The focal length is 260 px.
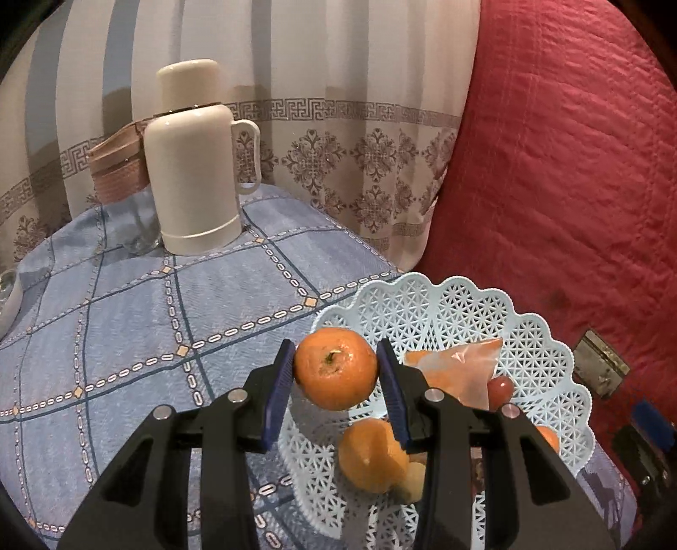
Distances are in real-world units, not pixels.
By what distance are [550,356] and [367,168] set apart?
0.625m

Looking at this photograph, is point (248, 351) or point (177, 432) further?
point (248, 351)

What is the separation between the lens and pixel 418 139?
2.298ft

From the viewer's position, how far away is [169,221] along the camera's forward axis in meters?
0.277

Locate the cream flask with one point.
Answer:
(195, 178)

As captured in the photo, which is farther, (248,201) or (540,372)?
(248,201)

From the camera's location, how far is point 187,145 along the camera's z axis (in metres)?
0.225

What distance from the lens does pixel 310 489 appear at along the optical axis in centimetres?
9.0

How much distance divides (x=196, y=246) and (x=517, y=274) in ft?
3.012

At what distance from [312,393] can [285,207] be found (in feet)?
1.173

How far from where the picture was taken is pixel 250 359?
193 mm

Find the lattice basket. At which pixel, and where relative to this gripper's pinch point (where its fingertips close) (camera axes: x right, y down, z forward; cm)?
(499, 313), offset (14.1, -0.5, 5.9)

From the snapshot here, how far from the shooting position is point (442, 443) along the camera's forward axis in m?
0.055

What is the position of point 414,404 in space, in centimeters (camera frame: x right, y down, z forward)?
(2.5, 4.1, 7.4)

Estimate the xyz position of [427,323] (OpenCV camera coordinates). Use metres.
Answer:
(0.077, 0.038, 0.205)

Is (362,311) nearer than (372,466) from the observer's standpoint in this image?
No

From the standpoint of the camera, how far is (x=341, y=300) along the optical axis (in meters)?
0.251

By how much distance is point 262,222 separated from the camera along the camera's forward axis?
1.203ft

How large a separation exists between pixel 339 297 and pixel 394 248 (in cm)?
70.1
